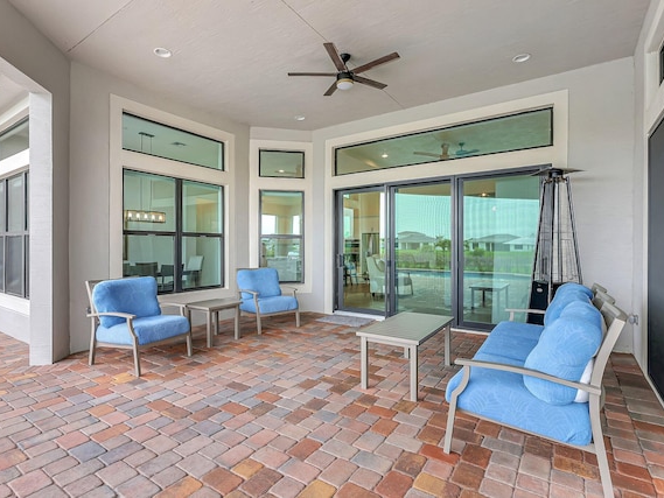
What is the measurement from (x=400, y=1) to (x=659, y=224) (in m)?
2.73

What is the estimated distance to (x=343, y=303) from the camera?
6261mm

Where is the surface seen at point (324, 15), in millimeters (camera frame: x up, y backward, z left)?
(2051, -3185, 66)

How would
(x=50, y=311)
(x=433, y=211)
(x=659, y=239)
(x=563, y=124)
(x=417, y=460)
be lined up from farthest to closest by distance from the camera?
(x=433, y=211)
(x=563, y=124)
(x=50, y=311)
(x=659, y=239)
(x=417, y=460)

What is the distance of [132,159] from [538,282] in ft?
16.9

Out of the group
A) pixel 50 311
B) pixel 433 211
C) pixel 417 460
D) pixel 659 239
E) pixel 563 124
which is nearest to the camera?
pixel 417 460

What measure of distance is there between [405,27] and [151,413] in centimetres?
389

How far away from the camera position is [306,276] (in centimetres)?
639

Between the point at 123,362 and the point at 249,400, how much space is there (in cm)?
173

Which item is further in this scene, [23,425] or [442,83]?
[442,83]

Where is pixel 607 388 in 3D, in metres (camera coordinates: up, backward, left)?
(-1.17, -3.08, -2.29)

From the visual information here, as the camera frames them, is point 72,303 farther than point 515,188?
No

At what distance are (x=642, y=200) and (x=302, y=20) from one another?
3.69 metres

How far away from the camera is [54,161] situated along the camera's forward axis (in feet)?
11.8

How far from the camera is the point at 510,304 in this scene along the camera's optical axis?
15.9 feet

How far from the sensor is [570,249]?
434 cm

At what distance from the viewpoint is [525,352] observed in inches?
103

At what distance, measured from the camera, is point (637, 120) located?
3.84 meters

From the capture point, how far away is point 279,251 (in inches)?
251

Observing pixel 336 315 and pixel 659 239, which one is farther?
pixel 336 315

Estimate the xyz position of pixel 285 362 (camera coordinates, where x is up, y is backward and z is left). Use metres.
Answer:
(-1.17, -3.72, 0.49)

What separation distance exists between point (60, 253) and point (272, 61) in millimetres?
3060

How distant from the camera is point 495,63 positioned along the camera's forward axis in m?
4.10
